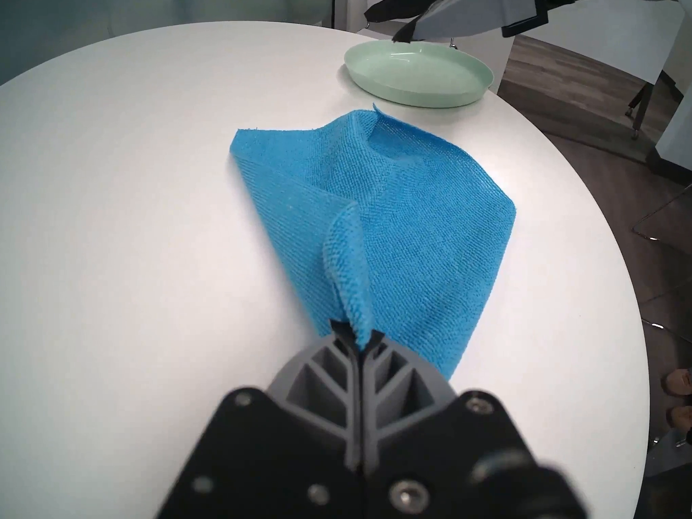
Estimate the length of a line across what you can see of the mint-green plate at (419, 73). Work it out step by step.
Actual size ≈ 17.9 cm
Edge pixels: (346, 66), (492, 81)
Size in the image = sqrt((492 - 346)^2 + (81 - 66)^2) = 147 px
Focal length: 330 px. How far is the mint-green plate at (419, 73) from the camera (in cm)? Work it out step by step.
Depth = focal length * actual size / size in the image = 330 * 17.9 / 147 = 40.2 cm
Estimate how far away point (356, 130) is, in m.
0.26
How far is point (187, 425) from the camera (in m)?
0.14
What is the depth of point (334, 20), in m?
1.75
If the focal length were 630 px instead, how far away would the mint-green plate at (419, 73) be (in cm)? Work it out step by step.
Depth = focal length * actual size / size in the image = 630 * 17.9 / 147 = 76.7 cm
